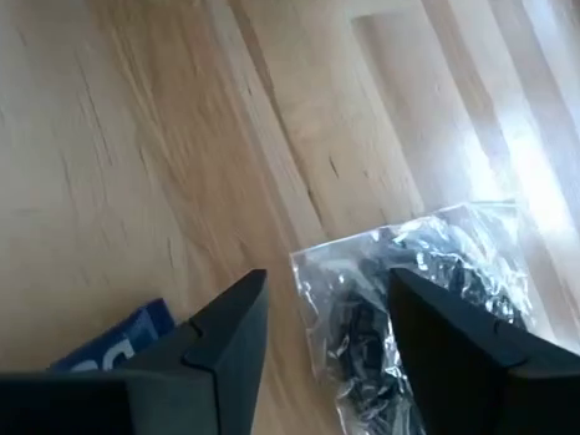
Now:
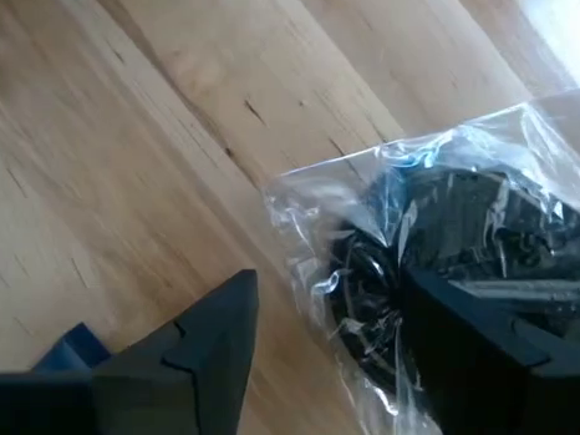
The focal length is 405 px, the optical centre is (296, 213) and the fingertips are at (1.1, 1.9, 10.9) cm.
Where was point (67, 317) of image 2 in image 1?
[151, 289]
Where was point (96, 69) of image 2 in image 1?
[229, 93]
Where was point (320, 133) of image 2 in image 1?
[374, 201]
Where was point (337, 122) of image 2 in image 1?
[387, 196]
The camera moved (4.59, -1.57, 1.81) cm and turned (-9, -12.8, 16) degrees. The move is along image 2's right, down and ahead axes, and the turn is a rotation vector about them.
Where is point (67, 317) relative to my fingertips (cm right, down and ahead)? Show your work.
Match in image 1: (151, 289)
Lens distortion: small
With the camera's turn undone = (151, 289) rotated by (9, 12.8, -16) degrees = (264, 245)
Shift in x = 264 - 67 = 197 px
Pixels from centre = 264 - 296 = -32 px
Depth = (focal length × move right - pixels from centre × move ahead) / shift = (405 × 4.59 - (-32) × 1.81) / 197 = (1858.95 - (-57.92)) / 197 = 1916.87 / 197 = 9.7 cm
Right of the camera = (x - centre x) × depth / focal length = (67 - 296) × 9.7 / 405 = -5.5 cm
Down from the camera = (y - centre y) × depth / focal length = (317 - 213) × 9.7 / 405 = 2.5 cm
From the fingertips = (right, down, depth) - fingertips = (-5.5, 2.5, 9.7) - (1.1, 1.9, 10.9) = (-6.6, 0.6, -1.2) cm
Between the fingers? no
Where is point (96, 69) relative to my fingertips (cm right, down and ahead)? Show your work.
Match in image 1: (229, 93)
Lens distortion: small
With the camera's turn undone = (229, 93) rotated by (9, 12.8, -16) degrees = (277, 36)
Shift in x = 277 - 96 = 181 px
Pixels from centre = 277 - 296 = -19 px
Depth = (focal length × move right - pixels from centre × move ahead) / shift = (405 × 4.59 - (-19) × 1.81) / 181 = (1858.95 - (-34.39)) / 181 = 1893.34 / 181 = 10.5 cm
Right of the camera = (x - centre x) × depth / focal length = (96 - 296) × 10.5 / 405 = -5.2 cm
Down from the camera = (y - centre y) × depth / focal length = (69 - 213) × 10.5 / 405 = -3.7 cm
From the fingertips = (right, down, depth) - fingertips = (-5.2, -3.7, 10.5) - (1.1, 1.9, 10.9) = (-6.3, -5.6, -0.4) cm
Between the fingers? no
